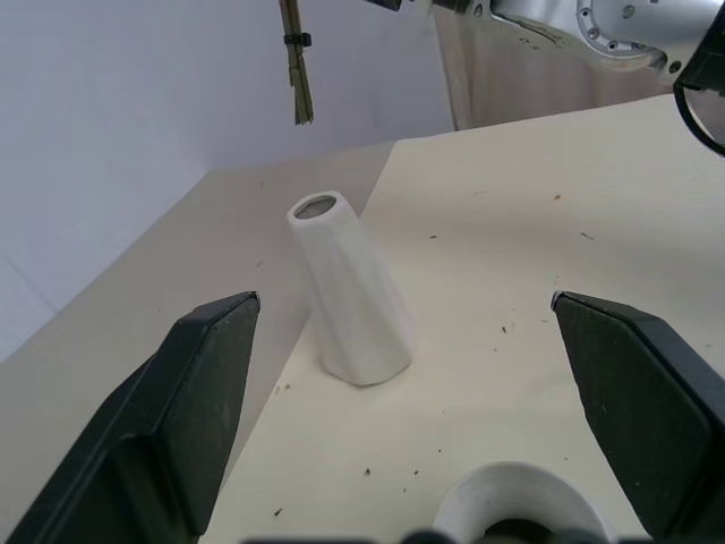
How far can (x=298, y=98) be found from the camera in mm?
256

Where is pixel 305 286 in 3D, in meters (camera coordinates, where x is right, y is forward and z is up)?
(-0.041, 0.322, -0.008)

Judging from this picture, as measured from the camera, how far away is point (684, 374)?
65 mm

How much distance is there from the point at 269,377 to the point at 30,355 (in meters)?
0.361

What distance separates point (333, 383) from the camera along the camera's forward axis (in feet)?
1.146

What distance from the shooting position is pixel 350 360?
13.31 inches

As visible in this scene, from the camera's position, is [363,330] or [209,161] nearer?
[363,330]

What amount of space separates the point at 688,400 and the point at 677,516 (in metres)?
0.018

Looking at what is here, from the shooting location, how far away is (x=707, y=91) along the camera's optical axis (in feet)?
0.816

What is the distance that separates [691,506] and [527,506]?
14.9 cm

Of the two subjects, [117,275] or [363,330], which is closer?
[363,330]

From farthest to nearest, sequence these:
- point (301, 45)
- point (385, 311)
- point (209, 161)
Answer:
point (209, 161), point (385, 311), point (301, 45)

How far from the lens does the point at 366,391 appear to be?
33.4 cm

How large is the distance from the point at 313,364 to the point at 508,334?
158mm

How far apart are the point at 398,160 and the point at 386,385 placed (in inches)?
15.97

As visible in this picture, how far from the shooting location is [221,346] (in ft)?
0.262

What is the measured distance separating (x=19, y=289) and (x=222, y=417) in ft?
2.072

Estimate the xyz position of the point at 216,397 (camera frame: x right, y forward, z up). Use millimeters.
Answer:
(-25, 77, -21)

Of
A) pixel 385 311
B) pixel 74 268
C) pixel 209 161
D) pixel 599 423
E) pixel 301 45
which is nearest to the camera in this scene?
pixel 599 423

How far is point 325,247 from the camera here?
29.0 centimetres

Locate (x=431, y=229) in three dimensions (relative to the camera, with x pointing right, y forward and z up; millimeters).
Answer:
(73, 478, 49)

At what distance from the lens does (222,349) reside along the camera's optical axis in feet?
0.263

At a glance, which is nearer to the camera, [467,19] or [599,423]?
[599,423]
